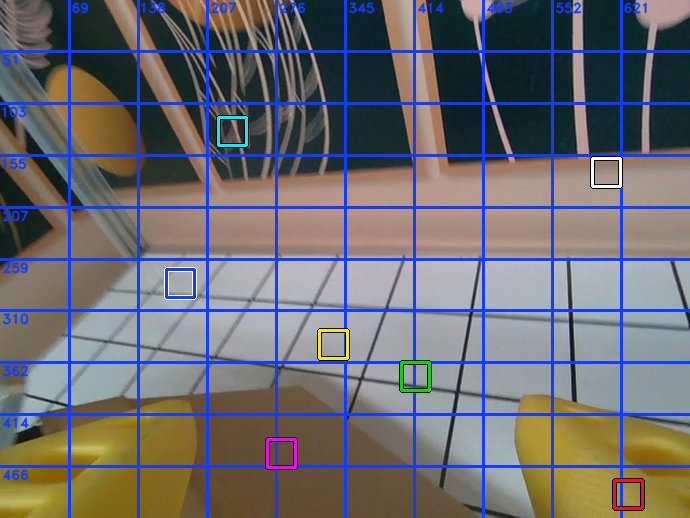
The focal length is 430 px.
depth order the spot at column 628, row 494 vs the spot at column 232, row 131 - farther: The spot at column 232, row 131
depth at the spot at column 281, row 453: 28.5 centimetres
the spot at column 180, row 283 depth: 68.5 centimetres
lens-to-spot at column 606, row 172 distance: 45.2 centimetres
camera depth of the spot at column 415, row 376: 43.4 centimetres
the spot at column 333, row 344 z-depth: 49.5 centimetres
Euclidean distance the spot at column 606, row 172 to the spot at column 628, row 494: 48.0 centimetres
